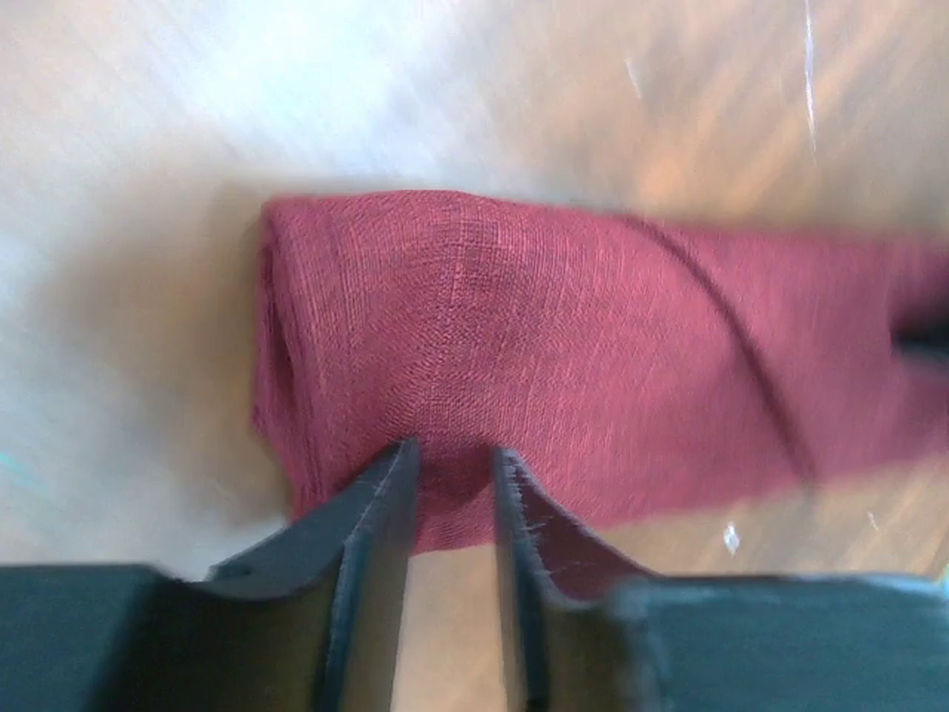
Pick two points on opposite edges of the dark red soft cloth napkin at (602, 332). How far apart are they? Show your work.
Actual size ≈ 9.3 cm
Opposite edges: (602, 214), (602, 524)
Size in pixels = 524 - 214 = 310 px
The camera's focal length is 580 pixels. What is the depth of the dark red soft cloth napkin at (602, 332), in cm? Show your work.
Distance = focal length · actual size / size in pixels = 580 · 9.3 / 310 = 17.4 cm
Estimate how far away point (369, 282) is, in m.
0.13
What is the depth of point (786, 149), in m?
0.18
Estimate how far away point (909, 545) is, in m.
0.28
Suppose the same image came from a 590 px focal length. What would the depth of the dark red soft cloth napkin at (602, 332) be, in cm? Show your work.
Distance = focal length · actual size / size in pixels = 590 · 9.3 / 310 = 17.7 cm
